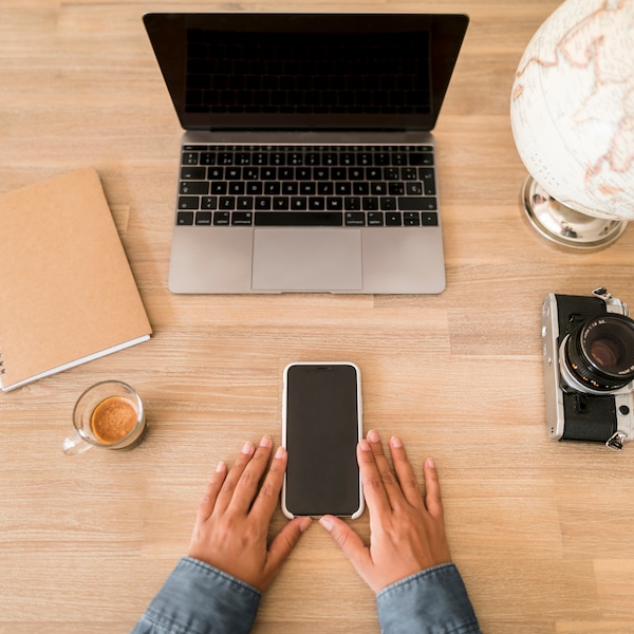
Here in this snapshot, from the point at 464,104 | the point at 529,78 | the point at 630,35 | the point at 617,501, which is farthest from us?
the point at 464,104

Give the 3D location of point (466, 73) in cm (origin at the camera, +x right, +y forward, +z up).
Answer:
(26, 90, 42)

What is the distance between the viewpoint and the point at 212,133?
84 cm

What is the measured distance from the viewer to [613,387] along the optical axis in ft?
2.16

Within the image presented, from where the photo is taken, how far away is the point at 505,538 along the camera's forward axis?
0.69 metres

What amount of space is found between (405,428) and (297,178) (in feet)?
1.37

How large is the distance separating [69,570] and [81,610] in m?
0.05

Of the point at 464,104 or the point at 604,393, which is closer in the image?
the point at 604,393

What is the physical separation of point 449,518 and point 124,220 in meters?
0.66

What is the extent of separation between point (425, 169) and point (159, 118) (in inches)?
17.8

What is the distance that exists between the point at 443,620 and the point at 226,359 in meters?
0.44

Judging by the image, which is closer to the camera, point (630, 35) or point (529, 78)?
point (630, 35)

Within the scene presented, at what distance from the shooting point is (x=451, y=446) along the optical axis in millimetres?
729

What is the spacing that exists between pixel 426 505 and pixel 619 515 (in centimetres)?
26

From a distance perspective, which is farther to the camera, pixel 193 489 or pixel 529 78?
pixel 193 489

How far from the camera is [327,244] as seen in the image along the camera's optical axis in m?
0.80

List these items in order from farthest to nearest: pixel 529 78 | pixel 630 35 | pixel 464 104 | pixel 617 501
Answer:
pixel 464 104 → pixel 617 501 → pixel 529 78 → pixel 630 35

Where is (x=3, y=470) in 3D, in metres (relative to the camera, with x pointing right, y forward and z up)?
(-0.43, 0.72, -0.21)

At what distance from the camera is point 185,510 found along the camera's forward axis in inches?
27.8

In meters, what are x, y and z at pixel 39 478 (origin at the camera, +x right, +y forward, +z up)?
(-0.38, 0.71, -0.22)

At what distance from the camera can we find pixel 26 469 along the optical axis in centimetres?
72

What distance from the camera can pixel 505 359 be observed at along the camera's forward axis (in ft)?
2.51

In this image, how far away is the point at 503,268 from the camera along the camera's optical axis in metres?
0.80
